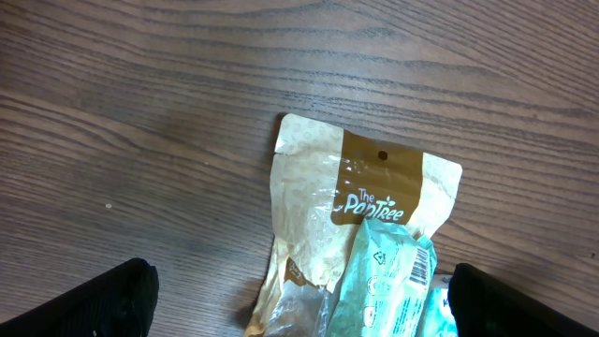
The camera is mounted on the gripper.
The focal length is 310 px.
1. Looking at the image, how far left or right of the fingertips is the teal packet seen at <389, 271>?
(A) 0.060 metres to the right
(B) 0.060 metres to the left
(A) 0.060 metres to the right
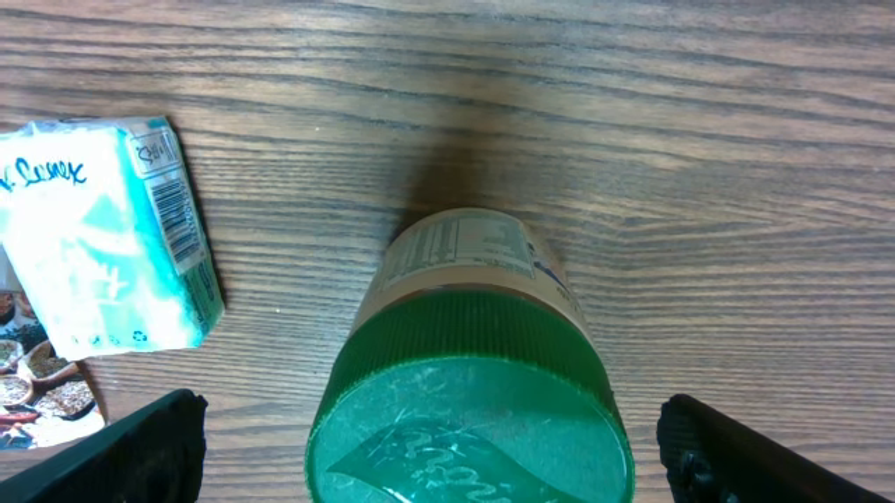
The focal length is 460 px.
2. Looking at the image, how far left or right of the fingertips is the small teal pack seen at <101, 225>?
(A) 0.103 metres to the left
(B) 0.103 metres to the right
(A) 0.103 metres to the left
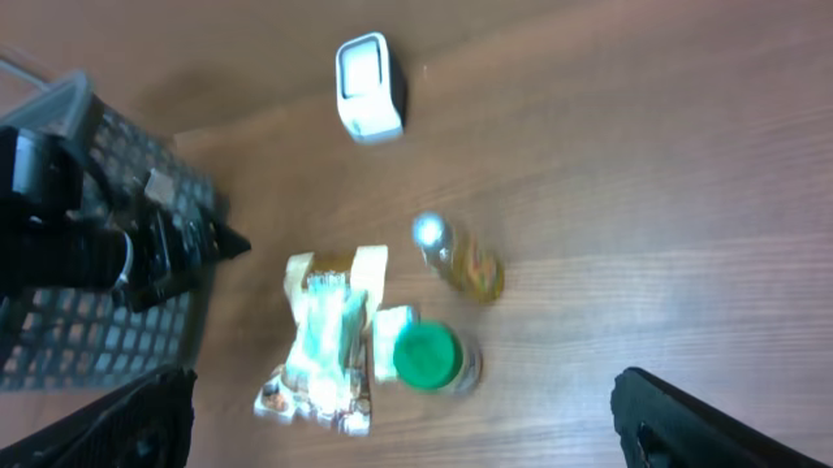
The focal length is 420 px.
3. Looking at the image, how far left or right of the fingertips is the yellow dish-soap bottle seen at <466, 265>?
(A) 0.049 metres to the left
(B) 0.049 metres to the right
(B) 0.049 metres to the right
